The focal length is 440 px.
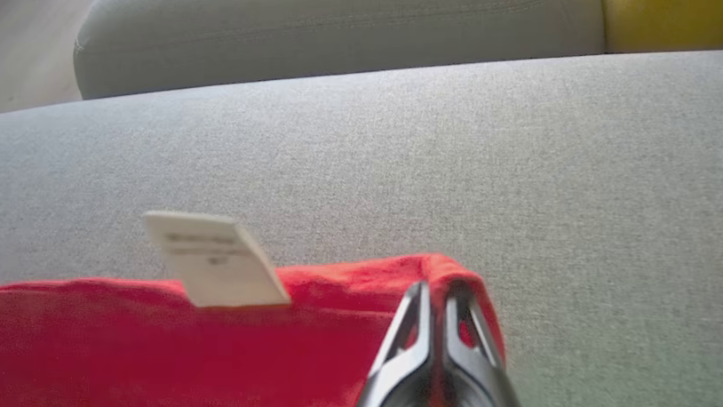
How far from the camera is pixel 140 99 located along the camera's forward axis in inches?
13.26

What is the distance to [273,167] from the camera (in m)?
0.251

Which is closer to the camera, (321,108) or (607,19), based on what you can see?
(321,108)

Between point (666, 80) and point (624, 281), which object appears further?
point (666, 80)

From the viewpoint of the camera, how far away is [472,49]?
40.8 centimetres

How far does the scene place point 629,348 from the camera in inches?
5.72

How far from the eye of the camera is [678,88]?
0.720ft

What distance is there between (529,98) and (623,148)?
0.061 m

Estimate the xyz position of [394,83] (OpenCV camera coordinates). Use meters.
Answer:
(0.021, -0.074, 0.276)

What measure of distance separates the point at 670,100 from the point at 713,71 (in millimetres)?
39

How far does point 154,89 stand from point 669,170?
0.498 m

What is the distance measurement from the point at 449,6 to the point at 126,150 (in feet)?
0.949

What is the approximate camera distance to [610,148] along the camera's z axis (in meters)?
0.203

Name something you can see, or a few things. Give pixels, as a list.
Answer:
- white label [215,258]

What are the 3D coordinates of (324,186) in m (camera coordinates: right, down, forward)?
(-0.018, -0.009, 0.231)

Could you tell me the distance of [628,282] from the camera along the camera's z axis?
0.159m

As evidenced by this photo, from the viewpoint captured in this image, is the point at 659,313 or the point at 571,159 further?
the point at 571,159

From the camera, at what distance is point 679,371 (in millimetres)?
136
